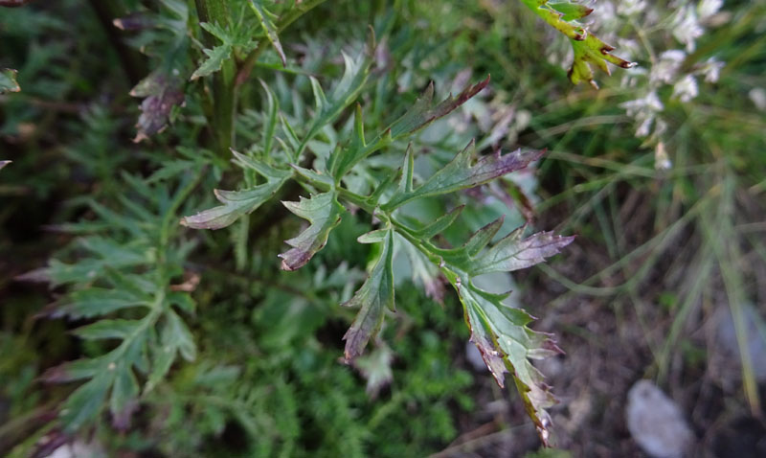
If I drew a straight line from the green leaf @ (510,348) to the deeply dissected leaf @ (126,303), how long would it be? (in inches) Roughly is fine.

6 inches

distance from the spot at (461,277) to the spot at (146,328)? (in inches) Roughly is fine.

5 inches

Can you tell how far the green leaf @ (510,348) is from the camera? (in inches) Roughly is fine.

10 inches

